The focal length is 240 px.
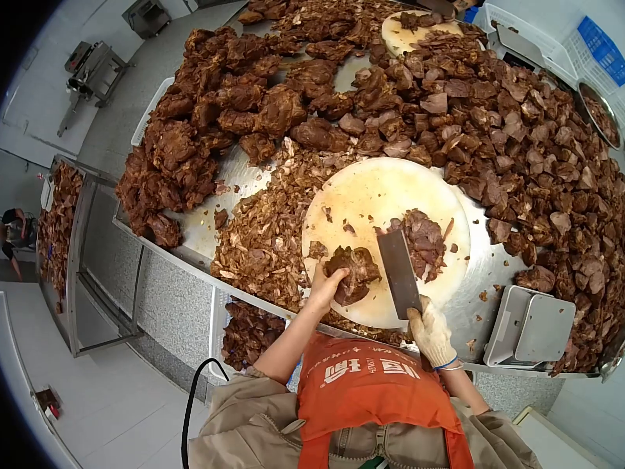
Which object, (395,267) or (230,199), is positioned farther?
(230,199)

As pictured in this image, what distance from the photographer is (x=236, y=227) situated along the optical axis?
25.19 inches

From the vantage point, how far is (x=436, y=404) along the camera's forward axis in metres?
0.23

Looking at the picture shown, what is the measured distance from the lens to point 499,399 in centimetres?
112.6

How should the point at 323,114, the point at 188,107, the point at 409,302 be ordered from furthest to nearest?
the point at 323,114, the point at 188,107, the point at 409,302

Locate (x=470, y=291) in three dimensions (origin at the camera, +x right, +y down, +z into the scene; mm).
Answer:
(430, 159, 547)

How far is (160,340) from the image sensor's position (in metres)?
1.58

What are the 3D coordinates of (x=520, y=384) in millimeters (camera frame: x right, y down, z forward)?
(1623, 1249, 1106)

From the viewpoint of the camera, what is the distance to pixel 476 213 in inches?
22.56

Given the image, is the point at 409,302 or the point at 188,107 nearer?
the point at 409,302

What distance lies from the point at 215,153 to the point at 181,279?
4.294 feet

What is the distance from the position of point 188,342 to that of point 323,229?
162.5 cm

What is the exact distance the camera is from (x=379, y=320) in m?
0.56

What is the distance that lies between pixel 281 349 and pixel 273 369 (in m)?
0.04

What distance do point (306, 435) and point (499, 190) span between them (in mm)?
688

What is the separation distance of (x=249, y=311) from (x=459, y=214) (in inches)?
41.48

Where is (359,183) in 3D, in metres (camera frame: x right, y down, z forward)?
(0.118, -0.131, 0.598)

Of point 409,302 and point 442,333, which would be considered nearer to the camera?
point 442,333

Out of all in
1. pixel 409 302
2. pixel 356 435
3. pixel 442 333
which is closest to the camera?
pixel 356 435

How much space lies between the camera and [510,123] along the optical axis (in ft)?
1.33

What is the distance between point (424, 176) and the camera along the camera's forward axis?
57.8 centimetres

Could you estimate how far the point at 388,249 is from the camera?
44.7 centimetres

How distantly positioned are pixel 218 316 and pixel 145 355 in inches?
53.55
